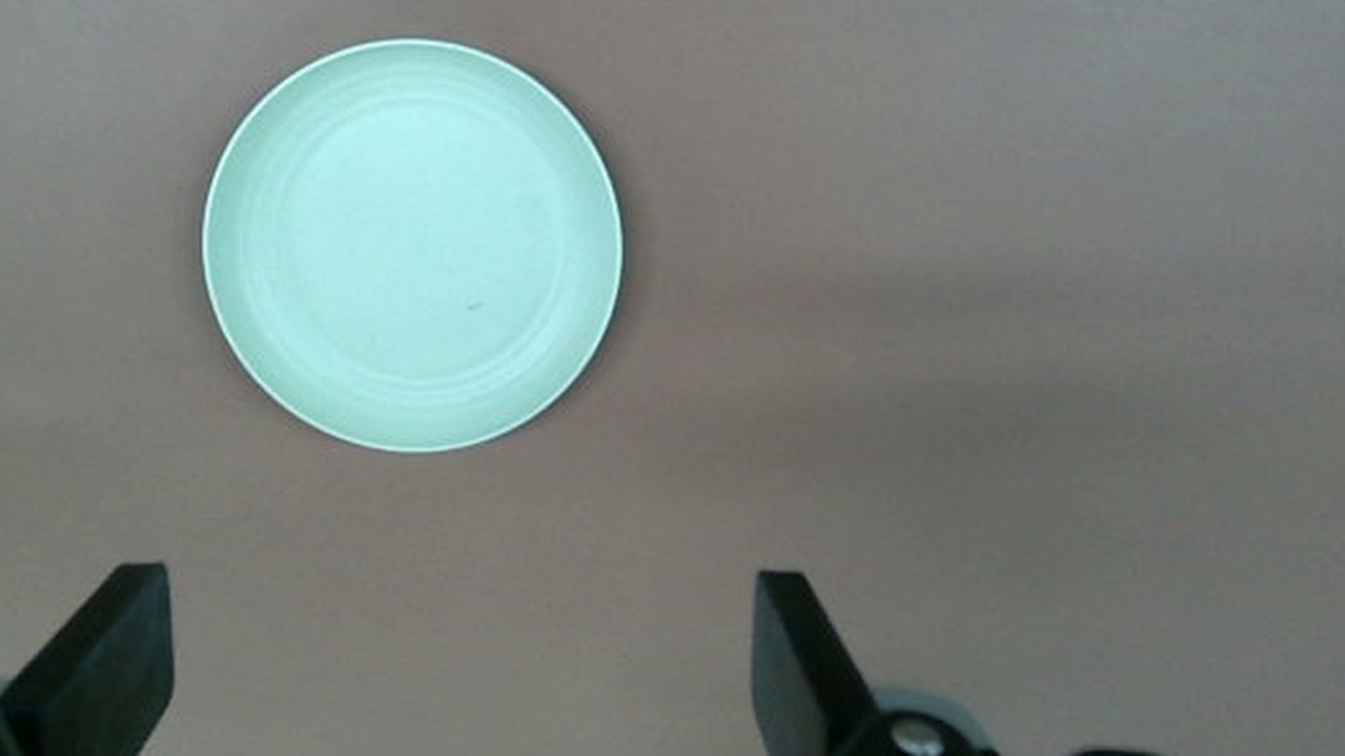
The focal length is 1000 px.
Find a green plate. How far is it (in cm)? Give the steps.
Location: (413, 242)
Opposite edges: (203, 244), (621, 244)
Apparent size = 621 − 203 = 418 px
Actual size ≈ 22.7 cm
Depth = focal length × actual size ÷ apparent size = 1000 × 22.7 ÷ 418 = 54.3 cm
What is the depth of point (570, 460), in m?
0.582
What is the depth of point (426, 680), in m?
0.602
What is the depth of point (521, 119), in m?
0.545
